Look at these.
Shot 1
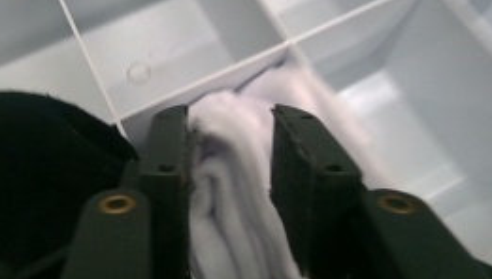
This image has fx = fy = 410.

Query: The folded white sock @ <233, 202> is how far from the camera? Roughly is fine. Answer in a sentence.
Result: I'd say 0.10 m.
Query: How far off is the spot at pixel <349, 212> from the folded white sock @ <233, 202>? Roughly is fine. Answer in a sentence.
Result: It's about 0.03 m.
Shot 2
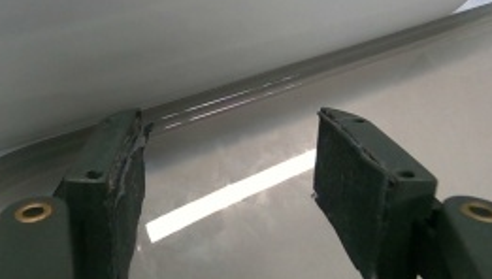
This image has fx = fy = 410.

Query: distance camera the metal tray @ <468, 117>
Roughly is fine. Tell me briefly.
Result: Estimated at 0.19 m.
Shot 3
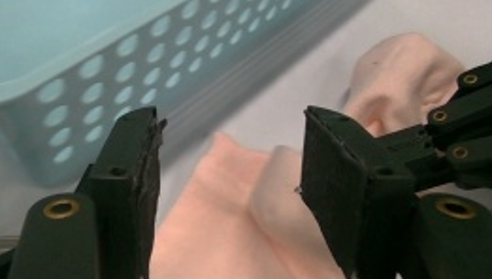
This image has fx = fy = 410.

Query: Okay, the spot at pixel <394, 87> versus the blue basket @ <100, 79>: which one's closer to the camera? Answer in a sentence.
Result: That would be the blue basket @ <100, 79>.
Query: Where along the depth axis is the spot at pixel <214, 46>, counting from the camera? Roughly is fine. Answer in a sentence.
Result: Its depth is about 0.19 m.
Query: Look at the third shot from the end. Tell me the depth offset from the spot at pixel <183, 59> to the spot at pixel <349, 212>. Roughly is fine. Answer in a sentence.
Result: My estimate is -0.11 m.
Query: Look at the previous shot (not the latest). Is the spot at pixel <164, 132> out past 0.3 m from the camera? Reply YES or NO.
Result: NO
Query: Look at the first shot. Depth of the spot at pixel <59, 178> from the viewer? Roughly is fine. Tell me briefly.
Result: 0.10 m from the camera.
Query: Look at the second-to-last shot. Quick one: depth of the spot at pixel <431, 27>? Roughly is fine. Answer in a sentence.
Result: I'd estimate 0.21 m.
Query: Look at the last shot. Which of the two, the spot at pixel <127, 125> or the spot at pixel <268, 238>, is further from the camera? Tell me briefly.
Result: The spot at pixel <268, 238>.
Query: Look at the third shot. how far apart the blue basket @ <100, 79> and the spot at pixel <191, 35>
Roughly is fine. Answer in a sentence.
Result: I'd say 0.05 m.
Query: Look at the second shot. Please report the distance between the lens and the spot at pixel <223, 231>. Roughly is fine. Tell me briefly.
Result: Maybe 0.13 m.
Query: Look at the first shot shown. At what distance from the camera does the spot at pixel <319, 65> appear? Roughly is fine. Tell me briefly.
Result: 0.17 m.
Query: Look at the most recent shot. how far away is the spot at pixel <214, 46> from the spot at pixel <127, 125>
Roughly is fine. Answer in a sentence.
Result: The distance is about 0.11 m.
